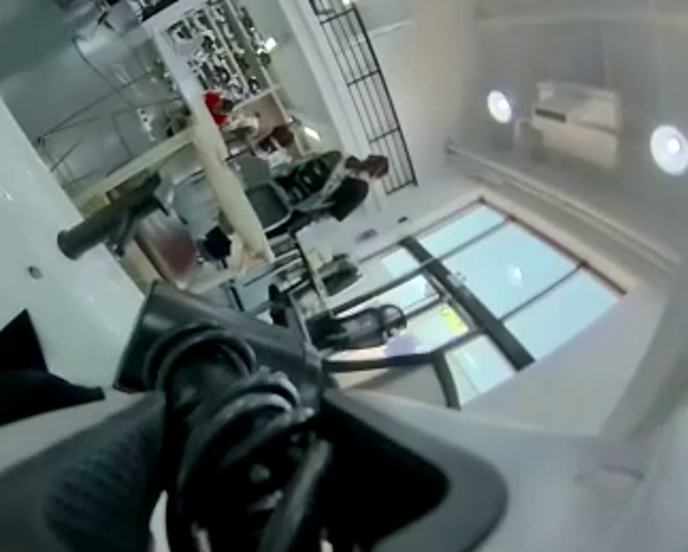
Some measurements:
(1) How much distance separates the camera from the spot at pixel x=18, y=276? Roughly is fine.
Solution: 1 foot
(2) distance from camera to the spot at pixel x=497, y=320? Roughly is fine.
Solution: 15 feet
(3) Does the spot at pixel x=384, y=263 appear closer to the camera than the spot at pixel x=297, y=440 in this picture?
Solution: no
(4) Could you estimate how far the spot at pixel x=386, y=222 is from the camera? Roughly is fine.
Solution: 22 feet
(5) From this vantage point, how far off is the spot at pixel x=30, y=50? Roughly is fine.
Solution: 3 feet
(6) How far does the camera sit from the spot at pixel x=352, y=229? Roughly is fine.
Solution: 22 feet
